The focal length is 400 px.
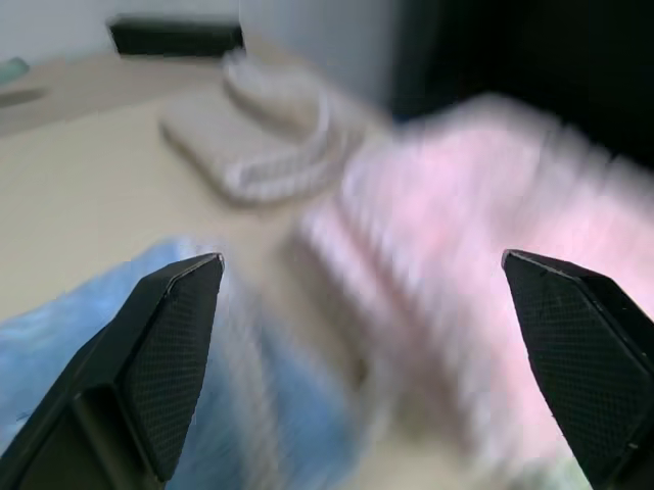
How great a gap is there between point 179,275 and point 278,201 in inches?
8.28

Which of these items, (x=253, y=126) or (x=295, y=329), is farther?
(x=253, y=126)

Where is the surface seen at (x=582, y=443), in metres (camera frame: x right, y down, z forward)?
(0.048, 0.036, 0.073)

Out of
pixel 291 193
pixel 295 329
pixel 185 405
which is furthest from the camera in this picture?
pixel 291 193

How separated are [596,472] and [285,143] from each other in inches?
10.28

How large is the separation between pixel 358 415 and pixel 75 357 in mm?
137

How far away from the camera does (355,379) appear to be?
18.6cm

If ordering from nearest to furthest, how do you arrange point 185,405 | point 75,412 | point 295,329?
point 75,412 < point 185,405 < point 295,329

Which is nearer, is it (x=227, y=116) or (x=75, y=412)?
(x=75, y=412)

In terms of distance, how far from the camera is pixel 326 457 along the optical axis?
0.162 metres

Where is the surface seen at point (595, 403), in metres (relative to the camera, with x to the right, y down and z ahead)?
(0.048, 0.028, 0.070)

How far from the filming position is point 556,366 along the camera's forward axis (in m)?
0.082

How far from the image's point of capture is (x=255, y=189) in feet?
0.981

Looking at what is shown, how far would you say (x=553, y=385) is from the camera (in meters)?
0.083

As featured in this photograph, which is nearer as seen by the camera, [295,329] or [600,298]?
[600,298]

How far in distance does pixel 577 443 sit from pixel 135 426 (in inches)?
3.06

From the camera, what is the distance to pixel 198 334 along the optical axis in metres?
0.086

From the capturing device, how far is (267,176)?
0.971 feet

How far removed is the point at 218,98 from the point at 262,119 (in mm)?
66

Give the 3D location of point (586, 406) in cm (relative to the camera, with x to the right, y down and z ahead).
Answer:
(4.8, 2.9, 7.2)

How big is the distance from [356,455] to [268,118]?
25.0cm

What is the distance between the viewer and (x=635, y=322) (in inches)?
2.60

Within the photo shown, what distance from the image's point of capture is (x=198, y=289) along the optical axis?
0.087 metres
